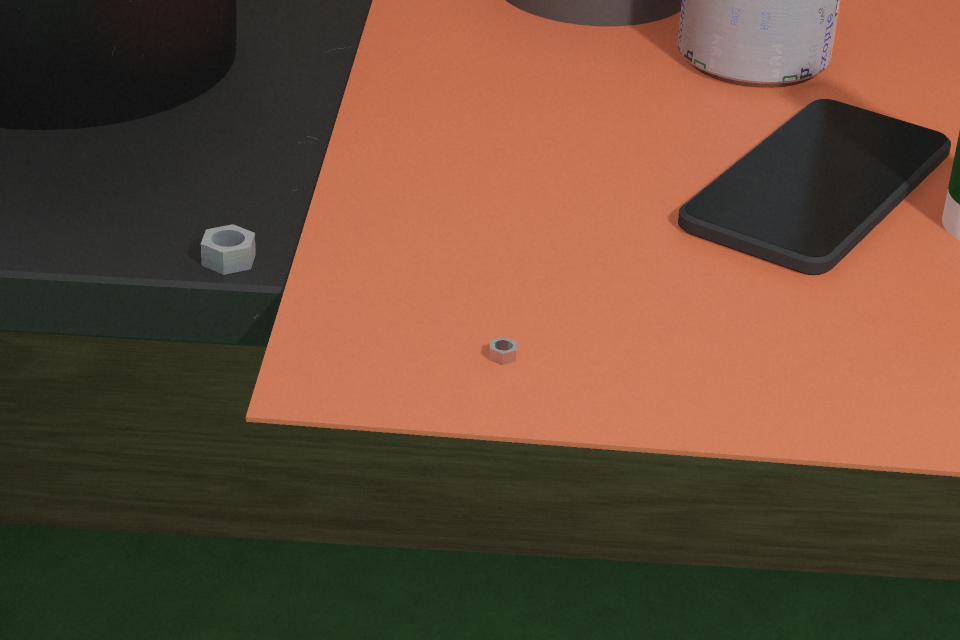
please estimate depth for the phone seen at (815, 186)
Answer:
78.5 centimetres
Is the nut seen at (228, 249) at less than 100 centimetres from the camera?
Answer:
yes
Which is at a greater distance from the camera, point (879, 19) or point (756, 285)?
Answer:
point (879, 19)
How long would a straight line from the nut seen at (228, 249) to the phone seen at (815, 186) be?
Answer:
24.7 centimetres
What's the camera's distance to point (760, 299)?
Answer:
72.2 centimetres
i need the depth for point (186, 30)
Answer:
82.9 centimetres
Please identify which of point (306, 89) and point (491, 606) is nearest the camera.
Answer:
point (306, 89)
